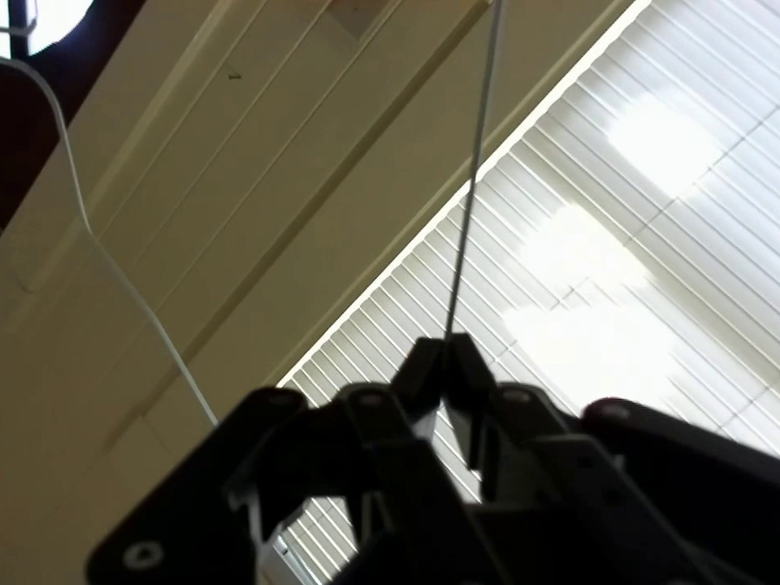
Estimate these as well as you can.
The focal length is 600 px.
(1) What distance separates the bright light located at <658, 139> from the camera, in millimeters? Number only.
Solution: 676
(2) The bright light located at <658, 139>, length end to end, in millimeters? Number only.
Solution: 109
